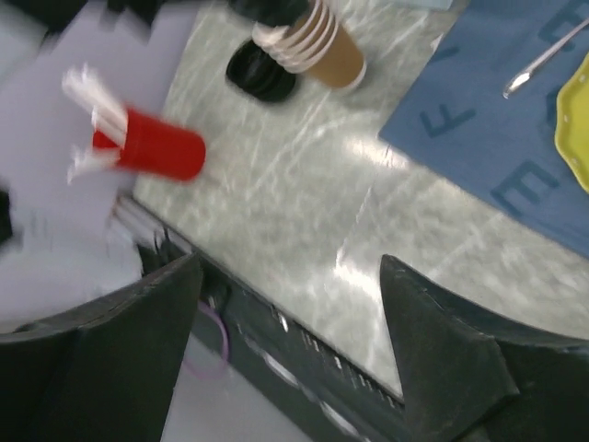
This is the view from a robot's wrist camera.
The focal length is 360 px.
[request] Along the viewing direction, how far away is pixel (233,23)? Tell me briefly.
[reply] It's roughly 66.1 centimeters from the lens.
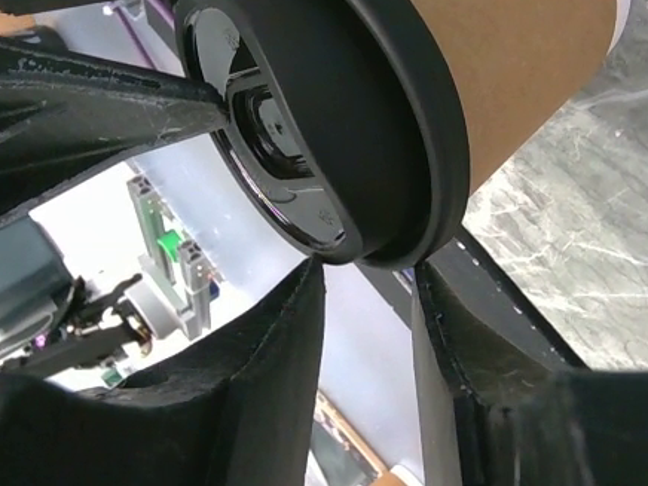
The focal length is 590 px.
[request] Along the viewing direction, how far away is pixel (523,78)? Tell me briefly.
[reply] It's roughly 12.2 centimeters from the lens.
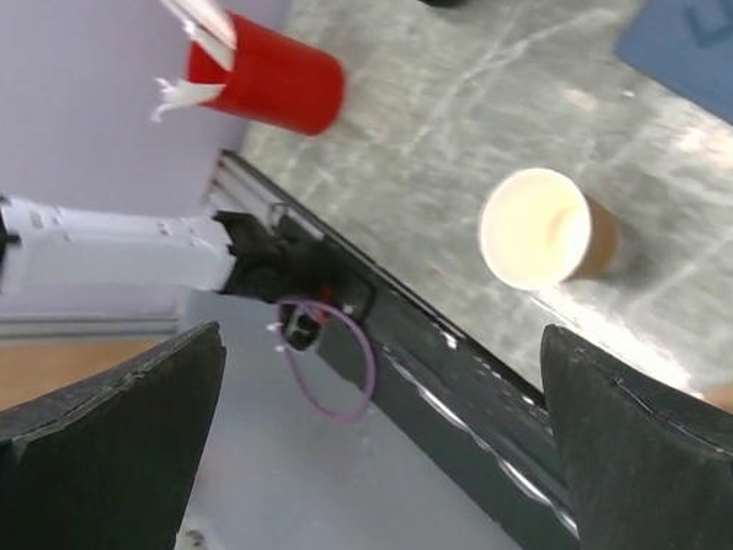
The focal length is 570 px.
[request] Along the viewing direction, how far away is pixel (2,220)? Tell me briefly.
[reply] It's roughly 45.2 centimeters from the lens.
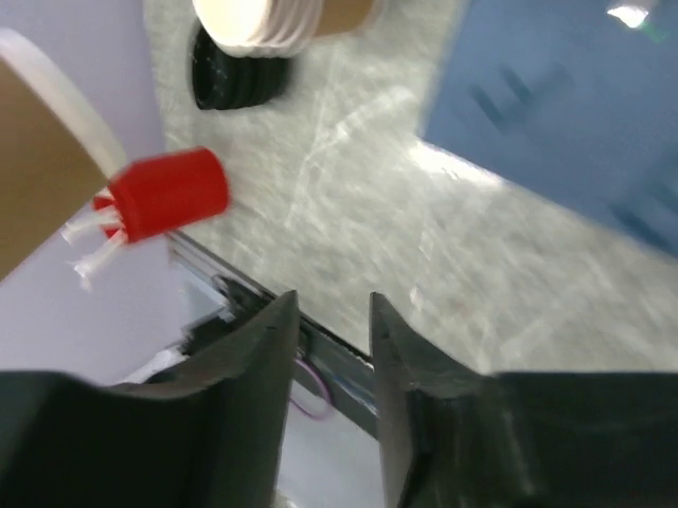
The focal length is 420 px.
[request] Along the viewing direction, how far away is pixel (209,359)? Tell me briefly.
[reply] It's roughly 8.8 centimeters from the lens.
